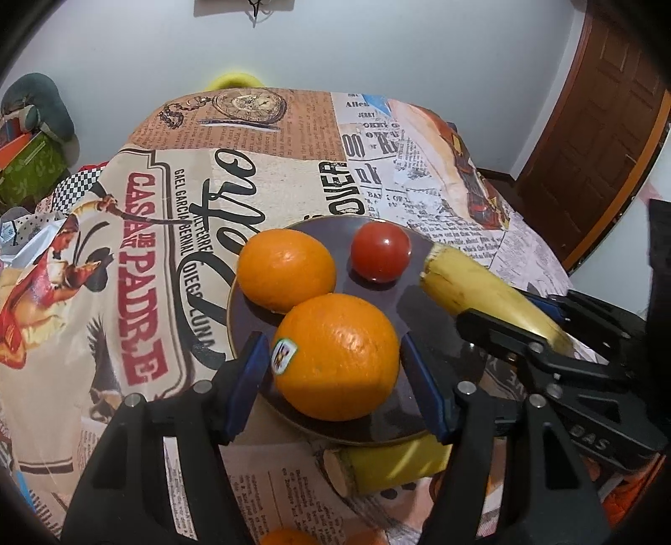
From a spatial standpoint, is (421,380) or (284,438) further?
(284,438)

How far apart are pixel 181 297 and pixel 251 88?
42.6 cm

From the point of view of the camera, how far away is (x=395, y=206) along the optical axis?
305mm

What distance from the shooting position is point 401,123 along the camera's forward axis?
39.8 cm

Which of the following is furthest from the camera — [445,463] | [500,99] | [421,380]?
[500,99]

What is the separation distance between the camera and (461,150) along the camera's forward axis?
45.3 cm

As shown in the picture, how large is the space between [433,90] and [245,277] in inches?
57.91

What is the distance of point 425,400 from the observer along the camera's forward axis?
0.080 m

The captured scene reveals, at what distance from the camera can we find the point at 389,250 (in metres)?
0.184

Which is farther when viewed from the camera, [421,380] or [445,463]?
[445,463]

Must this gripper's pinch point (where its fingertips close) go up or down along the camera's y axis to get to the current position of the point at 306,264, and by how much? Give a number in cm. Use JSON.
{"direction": "up", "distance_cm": 3.8}

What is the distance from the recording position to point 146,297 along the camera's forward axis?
16.5cm

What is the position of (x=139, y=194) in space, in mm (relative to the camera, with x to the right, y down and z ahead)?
(-226, -88, 224)

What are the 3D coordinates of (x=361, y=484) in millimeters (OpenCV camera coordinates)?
(13, 113, 100)

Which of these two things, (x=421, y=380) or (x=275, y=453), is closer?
(x=421, y=380)

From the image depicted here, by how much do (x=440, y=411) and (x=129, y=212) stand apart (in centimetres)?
31.1

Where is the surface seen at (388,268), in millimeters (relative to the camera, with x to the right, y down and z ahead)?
(39, -1, 189)

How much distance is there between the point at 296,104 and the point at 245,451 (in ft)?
1.601

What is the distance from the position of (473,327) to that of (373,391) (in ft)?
0.202

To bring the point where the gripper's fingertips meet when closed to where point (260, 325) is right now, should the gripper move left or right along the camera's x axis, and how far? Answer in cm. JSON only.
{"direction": "left", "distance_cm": 5.0}

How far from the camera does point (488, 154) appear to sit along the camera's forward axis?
60.39 inches

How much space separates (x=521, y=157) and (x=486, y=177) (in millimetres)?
407

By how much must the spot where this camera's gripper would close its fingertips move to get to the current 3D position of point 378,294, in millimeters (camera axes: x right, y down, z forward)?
(34, -16, 72)

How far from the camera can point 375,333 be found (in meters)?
0.108

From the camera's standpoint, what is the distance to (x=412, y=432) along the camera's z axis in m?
0.123

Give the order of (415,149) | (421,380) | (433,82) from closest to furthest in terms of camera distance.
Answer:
(421,380)
(415,149)
(433,82)

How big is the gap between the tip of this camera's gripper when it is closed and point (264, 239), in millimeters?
69
